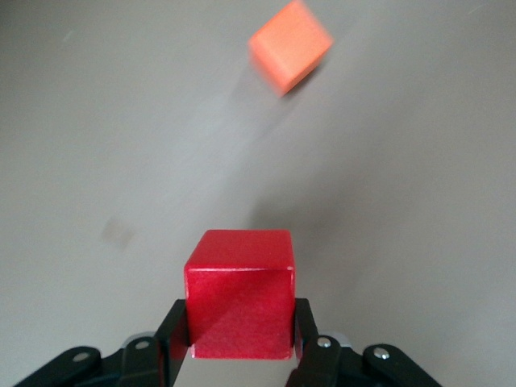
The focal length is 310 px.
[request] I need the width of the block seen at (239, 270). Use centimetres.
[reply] 4.8 centimetres.
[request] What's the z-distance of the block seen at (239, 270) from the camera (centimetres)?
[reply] 13.6 centimetres.
